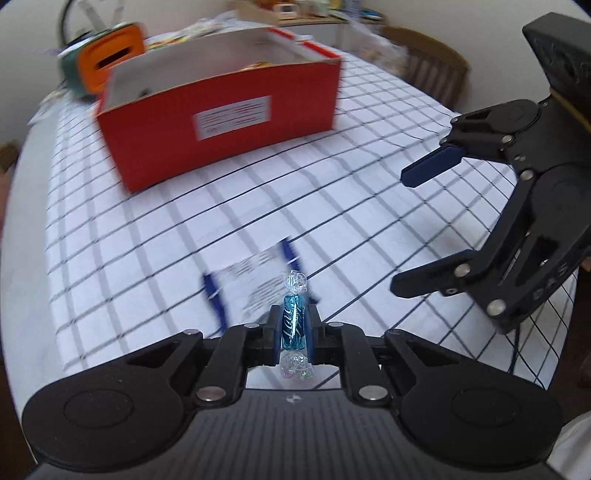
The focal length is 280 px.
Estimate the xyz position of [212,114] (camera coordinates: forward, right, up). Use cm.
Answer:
(25.2, -8.1, 13.4)

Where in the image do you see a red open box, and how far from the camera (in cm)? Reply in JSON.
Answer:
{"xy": [221, 115], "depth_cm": 25.8}

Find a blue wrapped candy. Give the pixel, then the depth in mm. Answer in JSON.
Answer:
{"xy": [293, 327], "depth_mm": 128}

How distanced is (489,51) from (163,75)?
41.93 inches

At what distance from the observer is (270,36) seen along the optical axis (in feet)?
1.222

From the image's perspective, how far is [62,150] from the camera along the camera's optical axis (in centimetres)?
33.8

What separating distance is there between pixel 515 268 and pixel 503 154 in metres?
0.095

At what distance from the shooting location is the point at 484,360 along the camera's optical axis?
18.6 centimetres

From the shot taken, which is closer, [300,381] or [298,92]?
[300,381]

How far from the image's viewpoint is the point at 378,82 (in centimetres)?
46.3

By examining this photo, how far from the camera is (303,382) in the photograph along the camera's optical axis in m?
0.180

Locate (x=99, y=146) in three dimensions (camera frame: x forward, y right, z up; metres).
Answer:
(0.335, -0.302, 0.155)

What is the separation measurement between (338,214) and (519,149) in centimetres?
18.0

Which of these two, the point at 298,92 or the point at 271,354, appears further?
the point at 298,92

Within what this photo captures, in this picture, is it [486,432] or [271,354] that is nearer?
[486,432]

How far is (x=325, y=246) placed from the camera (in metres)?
0.247

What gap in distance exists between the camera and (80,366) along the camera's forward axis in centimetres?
17.1

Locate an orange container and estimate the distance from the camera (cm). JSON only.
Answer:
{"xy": [110, 56], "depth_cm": 39.9}

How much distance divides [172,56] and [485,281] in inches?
18.82

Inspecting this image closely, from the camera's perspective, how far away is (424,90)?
95.6 centimetres
